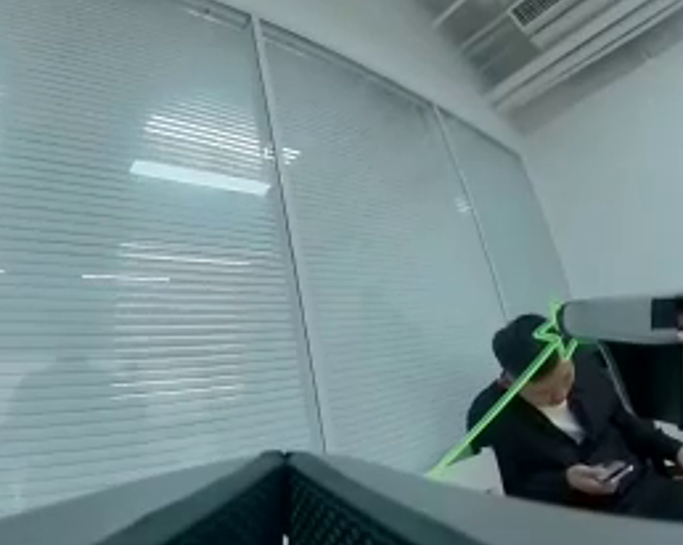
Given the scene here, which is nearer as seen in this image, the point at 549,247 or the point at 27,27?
the point at 27,27

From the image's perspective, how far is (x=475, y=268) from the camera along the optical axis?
1.668 meters

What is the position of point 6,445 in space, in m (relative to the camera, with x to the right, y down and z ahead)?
(-0.527, 0.292, 0.483)

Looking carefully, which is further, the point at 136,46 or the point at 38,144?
the point at 136,46

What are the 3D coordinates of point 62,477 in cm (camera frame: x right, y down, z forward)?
(-45.2, 35.4, 52.9)

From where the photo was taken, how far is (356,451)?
95.7cm

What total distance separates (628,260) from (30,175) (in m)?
2.935

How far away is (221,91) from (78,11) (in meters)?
0.461

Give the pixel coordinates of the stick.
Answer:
(493, 411)

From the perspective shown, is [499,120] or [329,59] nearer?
[329,59]

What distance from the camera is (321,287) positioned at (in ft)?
3.465

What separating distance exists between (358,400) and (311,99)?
0.989 m

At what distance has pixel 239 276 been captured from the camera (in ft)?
2.961

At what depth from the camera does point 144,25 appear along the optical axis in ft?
3.070

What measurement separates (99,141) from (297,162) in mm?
570

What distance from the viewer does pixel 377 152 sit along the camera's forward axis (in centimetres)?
146.3

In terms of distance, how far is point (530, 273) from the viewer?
209.0cm

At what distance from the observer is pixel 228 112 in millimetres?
1046
